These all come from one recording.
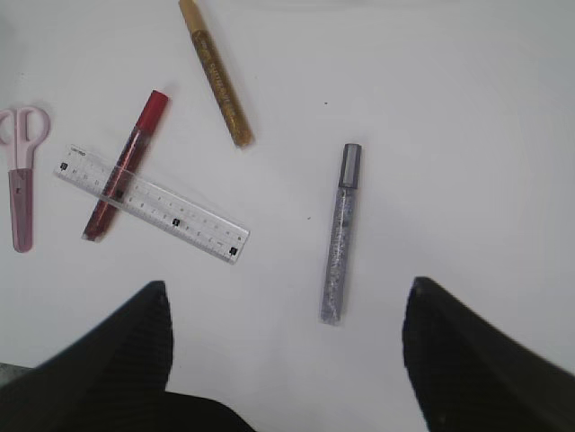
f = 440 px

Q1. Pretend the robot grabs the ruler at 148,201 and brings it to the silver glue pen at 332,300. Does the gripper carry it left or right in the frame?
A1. right

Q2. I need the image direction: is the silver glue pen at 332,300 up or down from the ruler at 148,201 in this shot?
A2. down

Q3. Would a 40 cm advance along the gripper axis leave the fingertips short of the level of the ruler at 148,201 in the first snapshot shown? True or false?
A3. false

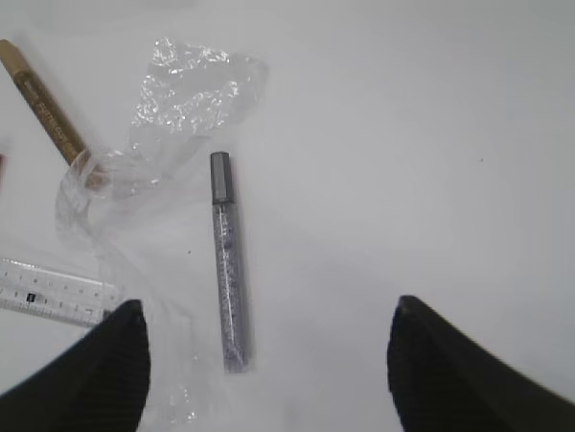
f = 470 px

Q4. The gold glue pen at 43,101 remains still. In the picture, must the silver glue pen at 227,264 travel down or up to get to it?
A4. up

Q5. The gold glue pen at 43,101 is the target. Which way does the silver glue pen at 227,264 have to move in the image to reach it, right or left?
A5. left

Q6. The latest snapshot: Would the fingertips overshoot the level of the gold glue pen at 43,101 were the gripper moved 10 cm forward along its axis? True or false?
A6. false

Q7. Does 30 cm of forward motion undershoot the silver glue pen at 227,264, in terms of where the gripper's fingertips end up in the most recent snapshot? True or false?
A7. false

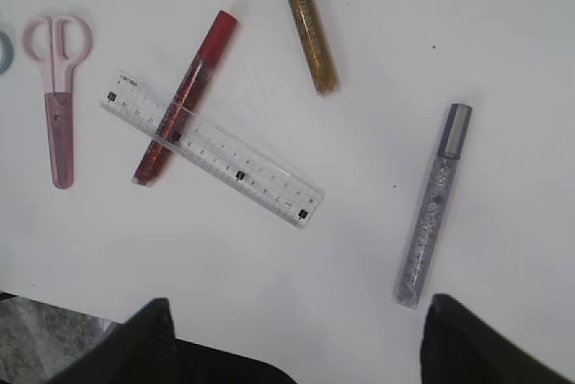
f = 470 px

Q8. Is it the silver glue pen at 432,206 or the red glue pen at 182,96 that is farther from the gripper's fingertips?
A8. red glue pen

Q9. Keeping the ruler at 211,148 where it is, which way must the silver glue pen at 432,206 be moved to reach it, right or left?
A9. left

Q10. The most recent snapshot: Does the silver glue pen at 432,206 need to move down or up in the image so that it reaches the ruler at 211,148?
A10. up

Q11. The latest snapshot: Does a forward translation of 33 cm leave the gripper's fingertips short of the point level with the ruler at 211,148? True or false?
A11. false

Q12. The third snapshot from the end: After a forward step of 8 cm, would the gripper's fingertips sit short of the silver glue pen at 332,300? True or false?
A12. true

